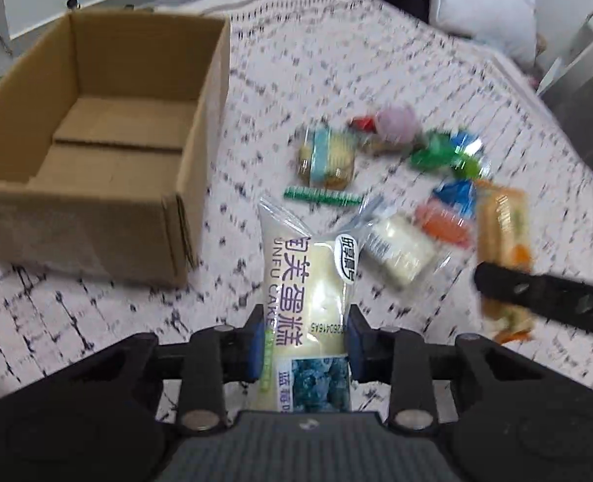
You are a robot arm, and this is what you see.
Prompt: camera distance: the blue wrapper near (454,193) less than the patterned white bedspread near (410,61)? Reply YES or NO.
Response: YES.

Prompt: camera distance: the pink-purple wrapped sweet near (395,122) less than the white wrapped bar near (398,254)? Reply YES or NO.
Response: NO.

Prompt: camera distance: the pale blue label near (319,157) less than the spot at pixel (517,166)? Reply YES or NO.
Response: YES.

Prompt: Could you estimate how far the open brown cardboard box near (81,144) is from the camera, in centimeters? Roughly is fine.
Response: 26 centimeters.

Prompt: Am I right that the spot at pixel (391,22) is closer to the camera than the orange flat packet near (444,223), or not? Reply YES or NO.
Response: NO.

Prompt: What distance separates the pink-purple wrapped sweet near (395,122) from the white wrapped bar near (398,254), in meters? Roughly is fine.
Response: 0.13 meters.

